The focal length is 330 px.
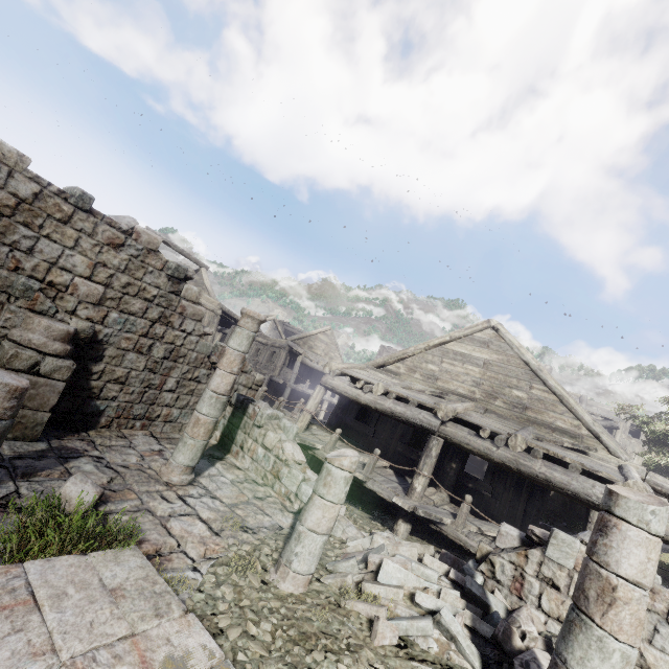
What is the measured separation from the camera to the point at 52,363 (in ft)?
20.5

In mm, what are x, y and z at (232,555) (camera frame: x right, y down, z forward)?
(-1641, 3560, 5387)

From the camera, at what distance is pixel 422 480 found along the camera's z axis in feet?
29.4

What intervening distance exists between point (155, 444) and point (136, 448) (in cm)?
62

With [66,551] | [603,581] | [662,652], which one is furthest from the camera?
[662,652]

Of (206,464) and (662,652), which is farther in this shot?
(206,464)

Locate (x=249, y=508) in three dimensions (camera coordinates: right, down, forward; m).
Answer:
(-1.86, 3.81, 7.32)

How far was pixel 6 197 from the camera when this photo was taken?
5.92m

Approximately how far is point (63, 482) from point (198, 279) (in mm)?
22284

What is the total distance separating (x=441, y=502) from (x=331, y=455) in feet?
20.7

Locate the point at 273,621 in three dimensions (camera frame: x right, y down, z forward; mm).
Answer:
(-766, 3592, 4188)

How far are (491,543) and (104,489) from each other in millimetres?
8476

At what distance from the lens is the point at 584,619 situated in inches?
129

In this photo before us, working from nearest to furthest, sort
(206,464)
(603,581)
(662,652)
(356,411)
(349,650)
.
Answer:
(603,581)
(349,650)
(662,652)
(206,464)
(356,411)

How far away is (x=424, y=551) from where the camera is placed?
22.6ft

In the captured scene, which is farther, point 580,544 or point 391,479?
point 391,479

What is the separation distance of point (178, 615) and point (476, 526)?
24.6ft

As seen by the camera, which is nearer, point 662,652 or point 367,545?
point 662,652

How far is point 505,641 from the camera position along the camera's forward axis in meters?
4.66

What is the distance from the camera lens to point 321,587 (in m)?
5.23

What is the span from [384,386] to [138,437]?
6.99 metres

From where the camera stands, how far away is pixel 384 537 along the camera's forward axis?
7.11 meters

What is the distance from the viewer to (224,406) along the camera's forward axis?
24.2ft
